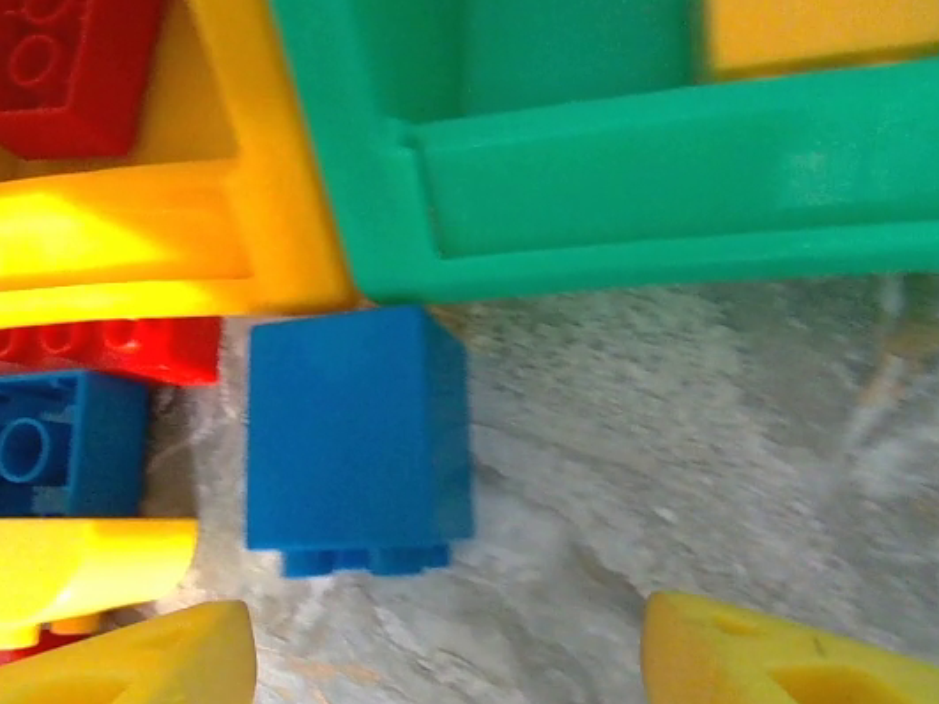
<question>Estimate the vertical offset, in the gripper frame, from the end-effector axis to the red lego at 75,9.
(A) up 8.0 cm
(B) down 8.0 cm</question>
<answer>(A) up 8.0 cm</answer>
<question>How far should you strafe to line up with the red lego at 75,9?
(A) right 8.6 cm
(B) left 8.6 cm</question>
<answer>(B) left 8.6 cm</answer>
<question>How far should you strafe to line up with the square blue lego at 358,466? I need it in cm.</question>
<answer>Left 1.4 cm</answer>
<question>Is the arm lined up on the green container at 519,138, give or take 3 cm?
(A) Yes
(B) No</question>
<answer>(B) No</answer>
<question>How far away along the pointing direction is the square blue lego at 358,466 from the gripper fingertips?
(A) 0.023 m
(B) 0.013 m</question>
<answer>(A) 0.023 m</answer>
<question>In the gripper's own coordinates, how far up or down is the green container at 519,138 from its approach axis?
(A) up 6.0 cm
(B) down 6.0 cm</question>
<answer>(A) up 6.0 cm</answer>
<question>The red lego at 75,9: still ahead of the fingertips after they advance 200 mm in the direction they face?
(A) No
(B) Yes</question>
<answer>(A) No</answer>
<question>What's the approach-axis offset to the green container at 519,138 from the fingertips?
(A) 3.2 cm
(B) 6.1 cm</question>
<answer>(A) 3.2 cm</answer>
